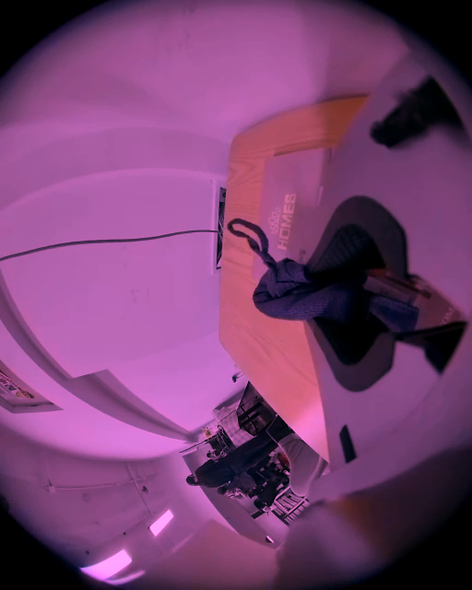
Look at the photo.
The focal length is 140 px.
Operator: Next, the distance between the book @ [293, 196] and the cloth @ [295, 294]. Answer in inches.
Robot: 4.5 inches
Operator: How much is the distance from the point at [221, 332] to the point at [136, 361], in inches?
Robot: 23.7 inches
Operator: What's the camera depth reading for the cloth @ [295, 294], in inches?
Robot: 3.9 inches
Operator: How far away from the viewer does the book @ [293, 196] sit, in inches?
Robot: 5.1 inches
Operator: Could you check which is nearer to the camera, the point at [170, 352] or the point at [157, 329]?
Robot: the point at [157, 329]
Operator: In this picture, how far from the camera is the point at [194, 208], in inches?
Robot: 14.9 inches
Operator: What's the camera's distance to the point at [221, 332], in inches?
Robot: 18.6 inches
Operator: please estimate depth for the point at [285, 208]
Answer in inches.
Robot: 5.6 inches
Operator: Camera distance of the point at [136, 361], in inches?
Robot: 25.9 inches
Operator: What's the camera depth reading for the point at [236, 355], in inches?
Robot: 16.5 inches
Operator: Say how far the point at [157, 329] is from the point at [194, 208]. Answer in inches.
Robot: 18.6 inches
